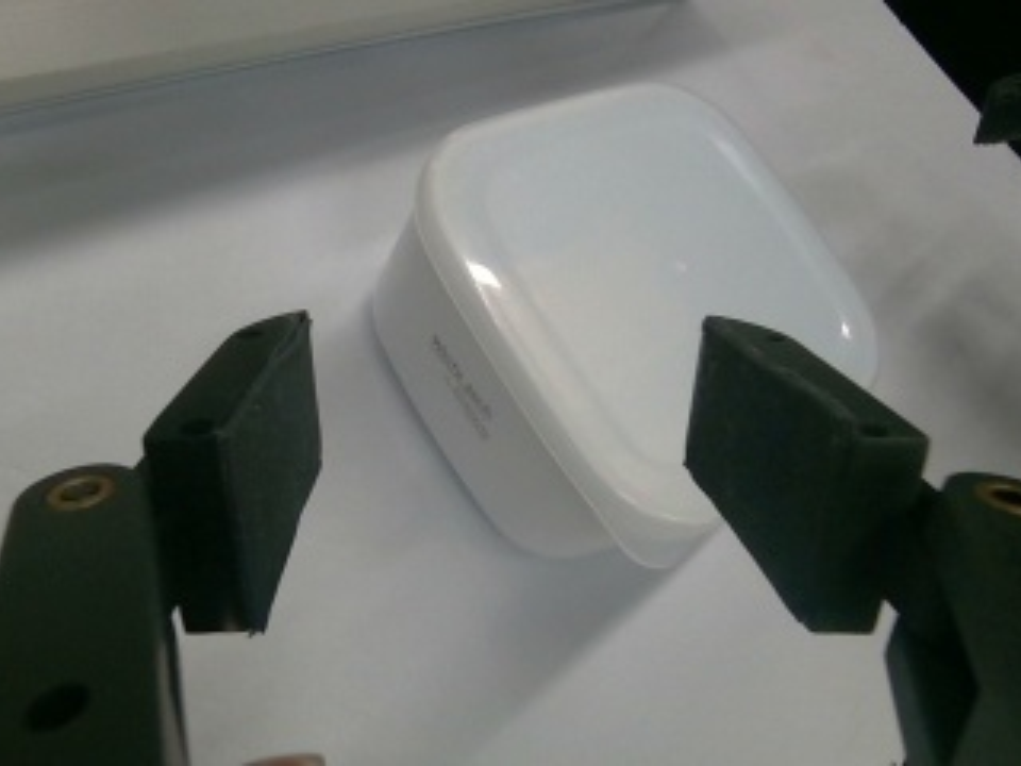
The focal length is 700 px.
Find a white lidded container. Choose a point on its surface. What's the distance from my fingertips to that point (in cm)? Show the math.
Where the fingertips would meet: pixel (490, 353), depth ≈ 10.8 cm
White lidded container: pixel (630, 314), depth ≈ 16.7 cm
Forward = object depth - fingertip depth = 16.7 - 10.8 = 5.9 cm
Right of the fingertips ≈ 3.6 cm
Down from the fingertips ≈ -1.2 cm
Distance = sqrt(forward^2 + right^2 + down^2) = sqrt(5.9^2 + 3.6^2 + (-1.2)^2) = 7.0 cm
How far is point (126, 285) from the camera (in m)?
0.187
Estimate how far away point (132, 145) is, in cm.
20.4
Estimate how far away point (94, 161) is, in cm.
19.8
